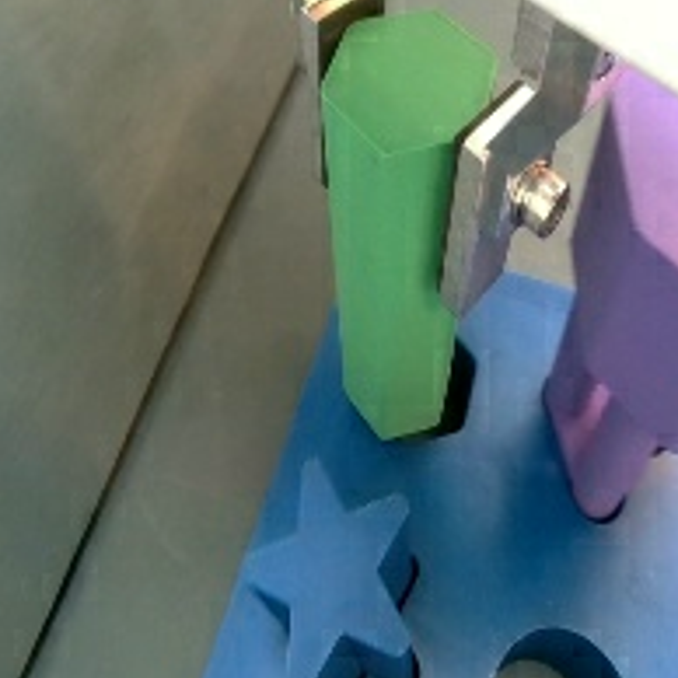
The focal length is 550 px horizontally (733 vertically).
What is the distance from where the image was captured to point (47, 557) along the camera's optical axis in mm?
237

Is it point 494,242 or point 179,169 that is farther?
point 179,169

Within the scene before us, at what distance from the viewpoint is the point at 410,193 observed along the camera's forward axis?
0.412 ft

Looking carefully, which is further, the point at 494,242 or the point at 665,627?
the point at 665,627

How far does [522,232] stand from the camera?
0.954ft

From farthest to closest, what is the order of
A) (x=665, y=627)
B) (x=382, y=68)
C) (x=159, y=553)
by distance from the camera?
1. (x=159, y=553)
2. (x=665, y=627)
3. (x=382, y=68)

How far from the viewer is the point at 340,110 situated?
126 millimetres

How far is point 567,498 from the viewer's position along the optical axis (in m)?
0.182

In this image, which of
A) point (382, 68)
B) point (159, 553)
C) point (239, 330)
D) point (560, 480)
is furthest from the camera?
point (239, 330)

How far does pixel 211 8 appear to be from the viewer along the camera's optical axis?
1.059ft

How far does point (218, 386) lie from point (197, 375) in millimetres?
13

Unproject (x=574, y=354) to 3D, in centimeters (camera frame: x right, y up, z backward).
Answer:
(7.3, -0.4, -16.6)

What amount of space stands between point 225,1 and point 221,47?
24 millimetres

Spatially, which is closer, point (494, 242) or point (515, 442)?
point (494, 242)

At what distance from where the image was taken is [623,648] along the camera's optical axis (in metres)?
0.162

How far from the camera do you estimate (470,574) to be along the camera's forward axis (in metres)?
0.176

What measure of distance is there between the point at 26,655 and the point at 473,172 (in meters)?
0.228

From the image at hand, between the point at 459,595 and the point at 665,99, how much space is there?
12.2 cm

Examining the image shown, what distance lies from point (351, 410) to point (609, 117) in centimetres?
11.9

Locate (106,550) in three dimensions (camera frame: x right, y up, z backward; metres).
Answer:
(-0.103, -0.071, -0.249)

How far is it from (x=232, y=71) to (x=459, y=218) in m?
0.245

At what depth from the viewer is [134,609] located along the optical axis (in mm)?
237

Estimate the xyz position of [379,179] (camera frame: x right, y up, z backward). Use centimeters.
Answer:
(0.9, 2.7, -12.2)
